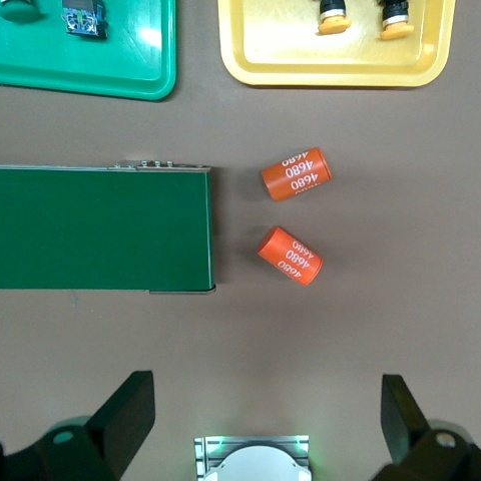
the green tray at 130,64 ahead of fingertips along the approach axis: 13.0 in
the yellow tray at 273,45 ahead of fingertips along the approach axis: 13.1 in
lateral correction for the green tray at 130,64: left
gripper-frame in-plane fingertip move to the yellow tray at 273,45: left: 0.6 in / up: 10.2 in
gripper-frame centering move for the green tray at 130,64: left: 7.3 in / up: 9.3 in
